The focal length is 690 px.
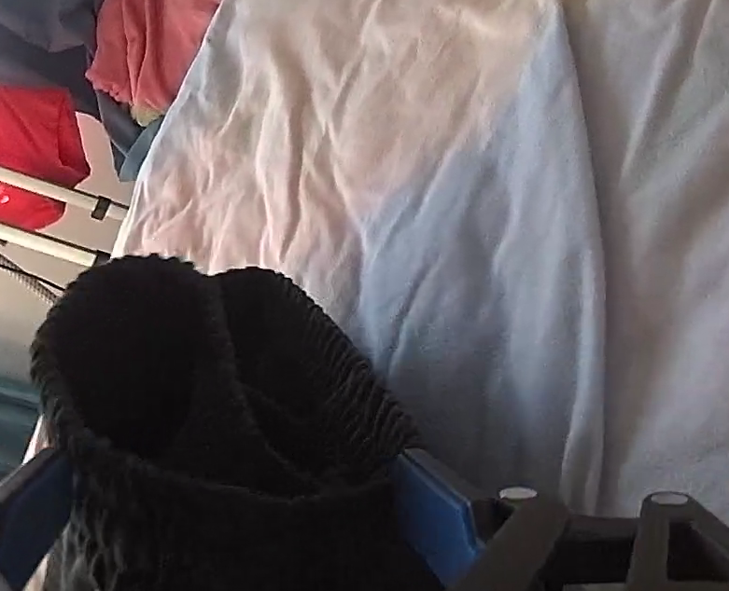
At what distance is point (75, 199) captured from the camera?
52.11 inches

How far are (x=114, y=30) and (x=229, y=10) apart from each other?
854 mm

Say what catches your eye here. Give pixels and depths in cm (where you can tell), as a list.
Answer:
- band [219,391]
- white-legged stand [8,176]: 123.2 cm
- wrinkled bedsheet [639,92]: 23.2 cm

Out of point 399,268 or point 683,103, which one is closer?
point 683,103

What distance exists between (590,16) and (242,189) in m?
0.295

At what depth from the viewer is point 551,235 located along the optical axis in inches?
9.68

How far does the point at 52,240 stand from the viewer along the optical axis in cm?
115.6

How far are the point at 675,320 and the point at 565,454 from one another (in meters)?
0.054

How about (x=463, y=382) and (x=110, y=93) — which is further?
(x=110, y=93)

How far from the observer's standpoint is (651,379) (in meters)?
0.196

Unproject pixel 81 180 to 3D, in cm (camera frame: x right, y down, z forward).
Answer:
(-57.9, -24.3, 134.4)

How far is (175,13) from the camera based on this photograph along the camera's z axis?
121.2 centimetres

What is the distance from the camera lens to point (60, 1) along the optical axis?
1345 mm

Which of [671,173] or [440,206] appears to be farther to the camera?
[440,206]

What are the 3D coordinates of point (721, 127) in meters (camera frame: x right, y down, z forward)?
(0.118, -0.053, 0.202)

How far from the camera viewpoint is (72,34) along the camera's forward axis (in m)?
1.359

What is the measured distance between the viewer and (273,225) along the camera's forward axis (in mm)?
439

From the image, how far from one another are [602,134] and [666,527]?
0.186 meters
